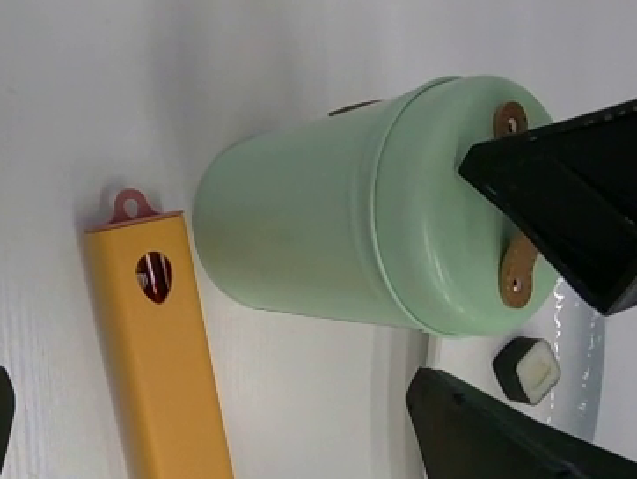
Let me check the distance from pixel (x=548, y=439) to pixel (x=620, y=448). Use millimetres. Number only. 622
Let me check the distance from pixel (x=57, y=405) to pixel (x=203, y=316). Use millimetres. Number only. 90
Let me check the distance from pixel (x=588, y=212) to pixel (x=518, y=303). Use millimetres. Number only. 74
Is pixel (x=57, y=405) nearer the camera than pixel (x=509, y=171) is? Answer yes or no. No.
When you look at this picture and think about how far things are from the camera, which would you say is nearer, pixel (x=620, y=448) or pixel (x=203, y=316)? pixel (x=203, y=316)
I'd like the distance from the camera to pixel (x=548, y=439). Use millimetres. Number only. 106
